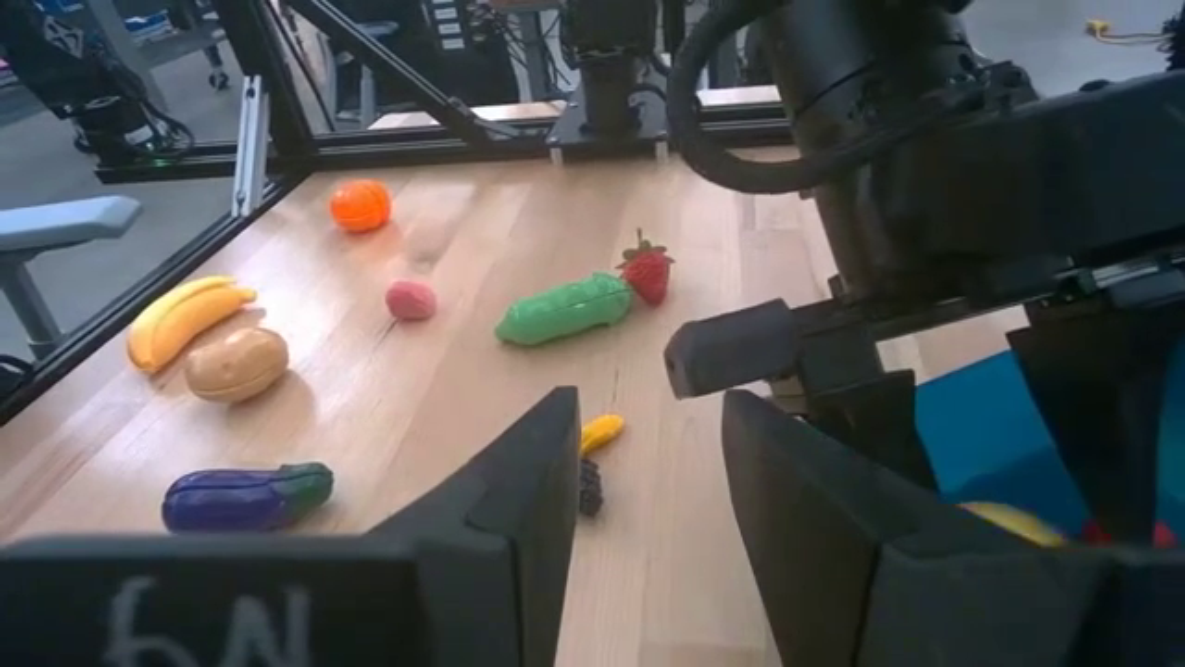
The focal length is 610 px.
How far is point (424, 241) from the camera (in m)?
0.53
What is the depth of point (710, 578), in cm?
25.3
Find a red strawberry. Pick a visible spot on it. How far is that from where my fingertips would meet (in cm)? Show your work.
Where the fingertips would meet: at (648, 436), depth ≈ 10.9 cm
Red strawberry: at (648, 262), depth ≈ 40.4 cm
Ahead = object depth − fingertip depth = 40.4 − 10.9 = 29.5 cm
Right of the fingertips ≈ 2.9 cm
Down from the fingertips ≈ -6.6 cm
Distance = √(ahead² + right² + down²) = √(29.5² + 2.9² + (-6.6)²) = 30.4 cm
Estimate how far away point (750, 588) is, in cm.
24.7
